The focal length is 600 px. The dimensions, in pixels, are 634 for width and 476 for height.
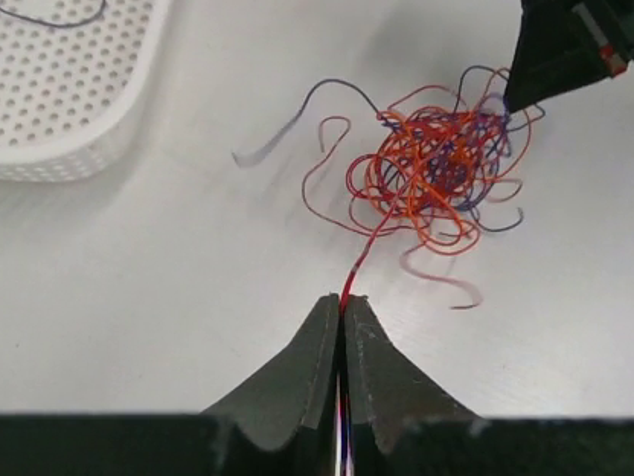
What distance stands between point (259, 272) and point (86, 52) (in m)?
0.214

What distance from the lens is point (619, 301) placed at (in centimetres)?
42.2

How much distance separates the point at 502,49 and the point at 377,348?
44.1 centimetres

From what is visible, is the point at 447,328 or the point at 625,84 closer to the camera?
the point at 447,328

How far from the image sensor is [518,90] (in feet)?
1.310

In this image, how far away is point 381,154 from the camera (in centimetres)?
43.8

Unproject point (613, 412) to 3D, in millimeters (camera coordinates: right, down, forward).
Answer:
(200, 119, 395)

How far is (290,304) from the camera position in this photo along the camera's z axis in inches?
15.83

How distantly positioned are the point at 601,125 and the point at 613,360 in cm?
18.7

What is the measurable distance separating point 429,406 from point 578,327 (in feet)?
1.231

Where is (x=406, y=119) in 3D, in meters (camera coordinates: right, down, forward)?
(0.065, -0.089, 0.451)

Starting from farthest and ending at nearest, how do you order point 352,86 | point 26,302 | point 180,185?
point 352,86 → point 180,185 → point 26,302

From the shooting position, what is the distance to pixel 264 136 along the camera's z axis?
1.454 ft

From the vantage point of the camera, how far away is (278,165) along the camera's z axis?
1.429 feet

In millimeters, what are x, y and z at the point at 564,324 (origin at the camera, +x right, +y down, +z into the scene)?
(172, 61, 413)

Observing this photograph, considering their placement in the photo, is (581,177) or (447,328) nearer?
(447,328)

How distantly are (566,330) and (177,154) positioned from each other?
30.3 centimetres

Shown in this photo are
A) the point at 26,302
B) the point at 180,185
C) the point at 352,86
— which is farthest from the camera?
the point at 352,86

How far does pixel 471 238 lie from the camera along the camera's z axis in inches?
16.84

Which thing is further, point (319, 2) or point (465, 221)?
point (319, 2)

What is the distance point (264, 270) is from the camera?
40.9cm

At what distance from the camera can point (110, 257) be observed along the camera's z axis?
40.4 cm

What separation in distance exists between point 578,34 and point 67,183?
0.346 metres
